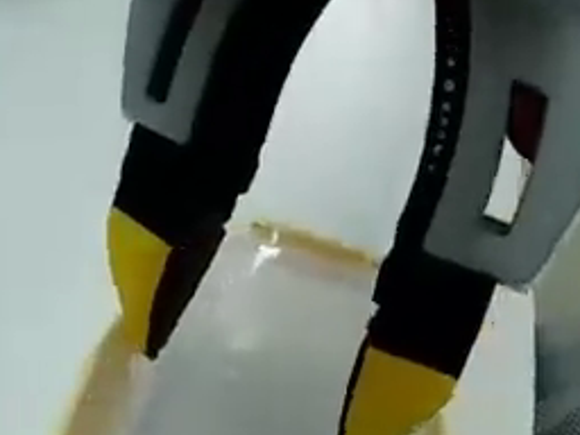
Answer this for the image: point x=388, y=89 closer to the camera than point x=100, y=408?
Answer:
No.
In terms of distance to the camera, which is greater: point x=408, y=23 or point x=526, y=302?
Answer:
Point x=408, y=23.
Point x=130, y=273 is how far from the camera?
Answer:
4.8 inches.
Camera distance of point x=189, y=80?
Answer:
4.0 inches.
How far is point x=458, y=202 from where the picture was taken?
Answer:
3.2 inches.
